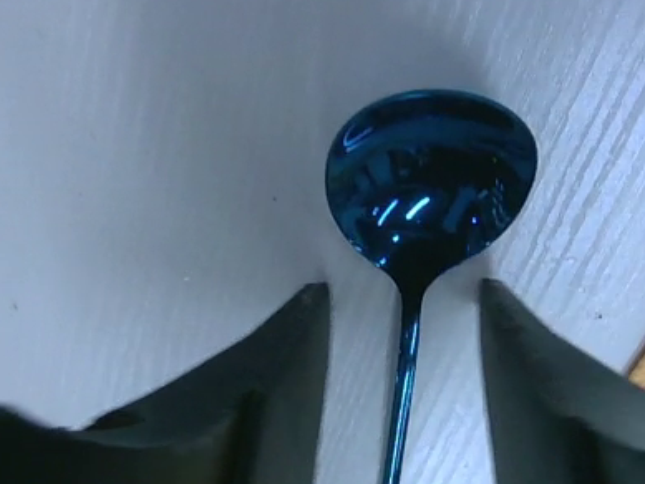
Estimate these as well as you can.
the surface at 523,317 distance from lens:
4.5in
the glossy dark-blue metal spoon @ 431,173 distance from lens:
4.6in
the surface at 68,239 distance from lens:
5.9in
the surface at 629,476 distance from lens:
1.9in
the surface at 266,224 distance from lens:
5.6in
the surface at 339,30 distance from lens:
4.7in
